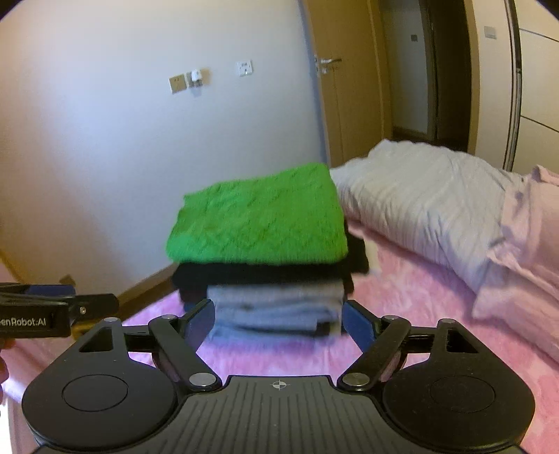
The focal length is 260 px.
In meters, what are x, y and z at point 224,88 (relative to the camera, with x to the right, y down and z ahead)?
(-0.275, -0.750, 1.102)

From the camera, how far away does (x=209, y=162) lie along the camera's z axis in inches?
49.73

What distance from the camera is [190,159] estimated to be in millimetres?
1194

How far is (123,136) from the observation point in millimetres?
942

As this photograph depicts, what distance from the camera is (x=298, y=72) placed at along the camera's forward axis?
1264mm

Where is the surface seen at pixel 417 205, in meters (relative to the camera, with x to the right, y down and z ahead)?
(0.331, -0.085, 0.557)

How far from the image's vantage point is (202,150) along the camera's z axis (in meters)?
1.21

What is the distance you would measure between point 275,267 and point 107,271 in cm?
126.2

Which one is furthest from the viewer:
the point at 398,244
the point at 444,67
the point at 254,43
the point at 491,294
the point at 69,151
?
the point at 444,67

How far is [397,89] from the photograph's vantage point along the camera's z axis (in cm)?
243.2

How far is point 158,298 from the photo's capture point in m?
1.35

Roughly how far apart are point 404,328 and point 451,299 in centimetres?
52.7

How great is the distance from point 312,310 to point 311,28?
1.50 metres

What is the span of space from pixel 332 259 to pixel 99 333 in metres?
0.27

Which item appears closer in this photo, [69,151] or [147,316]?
[147,316]

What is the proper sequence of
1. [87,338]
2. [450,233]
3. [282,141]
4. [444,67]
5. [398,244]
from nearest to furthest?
[87,338] < [450,233] < [398,244] < [282,141] < [444,67]

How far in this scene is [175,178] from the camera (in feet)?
3.93

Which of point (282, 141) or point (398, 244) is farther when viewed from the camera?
point (282, 141)

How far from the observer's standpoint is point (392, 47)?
2128mm

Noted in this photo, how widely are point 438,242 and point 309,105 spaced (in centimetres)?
123.1

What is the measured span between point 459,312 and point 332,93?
1407 mm

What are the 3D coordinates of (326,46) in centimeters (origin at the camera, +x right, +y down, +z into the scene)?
(27.6, -114.2, 120.0)
